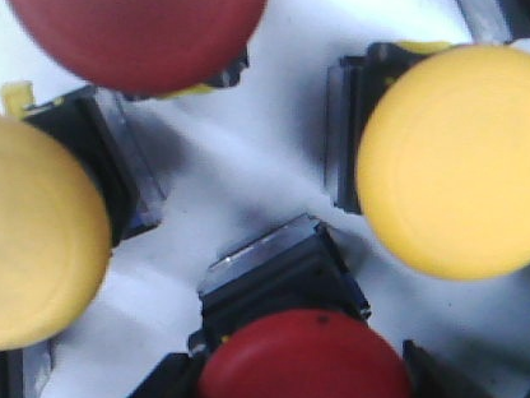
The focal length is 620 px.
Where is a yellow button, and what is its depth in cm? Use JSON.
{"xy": [475, 161], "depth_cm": 9.9}
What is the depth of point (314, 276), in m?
0.14
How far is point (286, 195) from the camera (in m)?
0.17
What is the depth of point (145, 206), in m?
0.15
